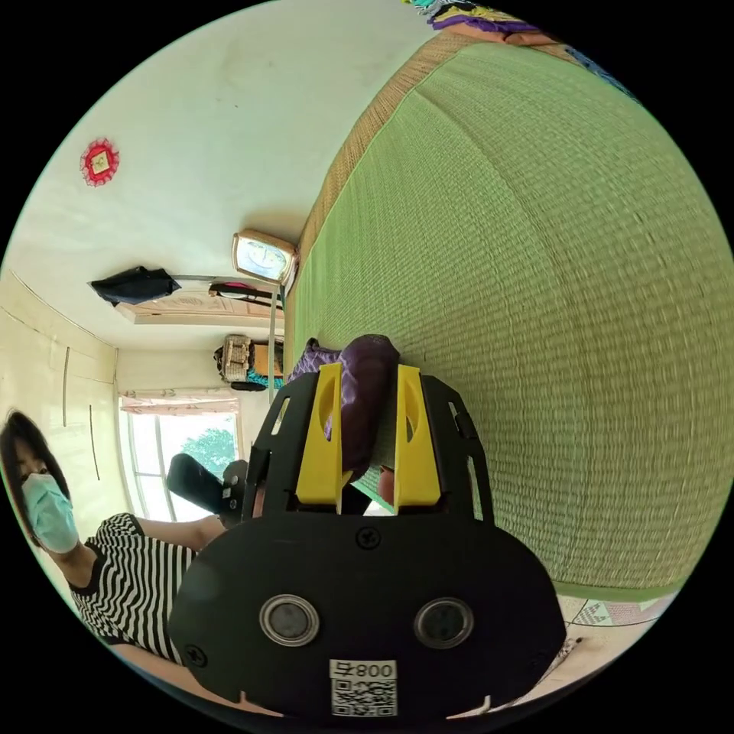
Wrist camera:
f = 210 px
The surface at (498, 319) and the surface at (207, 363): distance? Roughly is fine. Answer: Close to 2.84 metres.
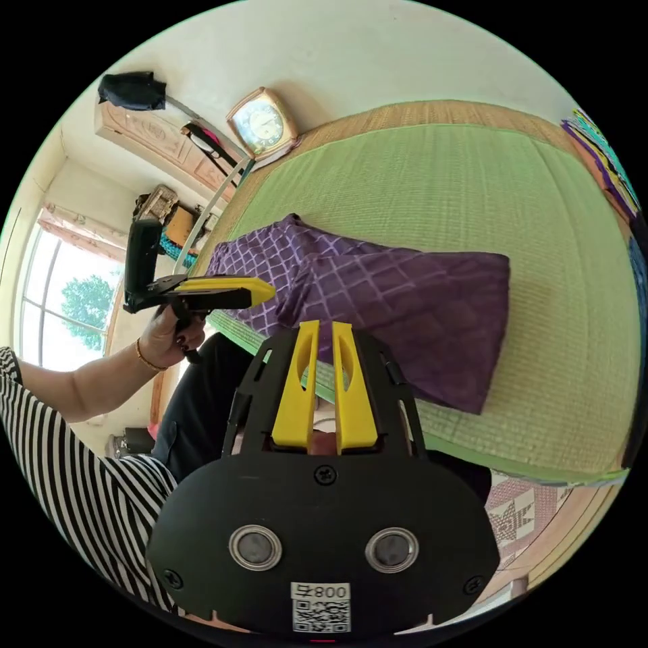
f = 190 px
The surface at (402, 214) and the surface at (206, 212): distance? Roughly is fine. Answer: Close to 0.80 metres.
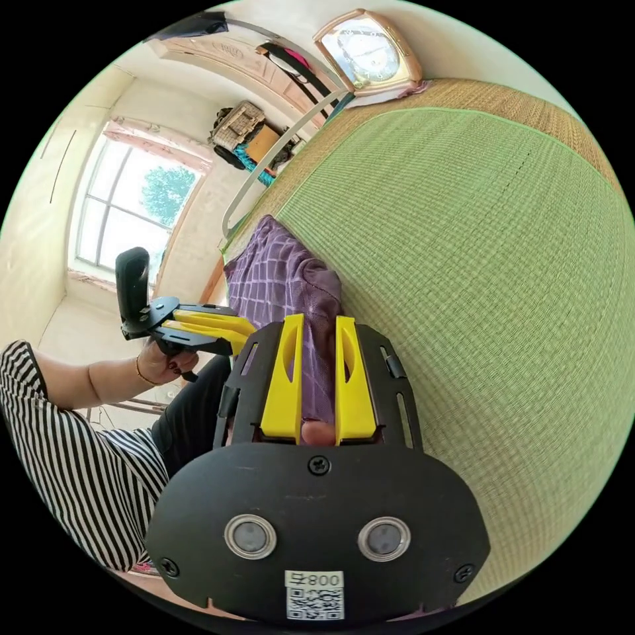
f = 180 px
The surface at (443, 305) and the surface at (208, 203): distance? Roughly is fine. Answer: Close to 2.47 metres.
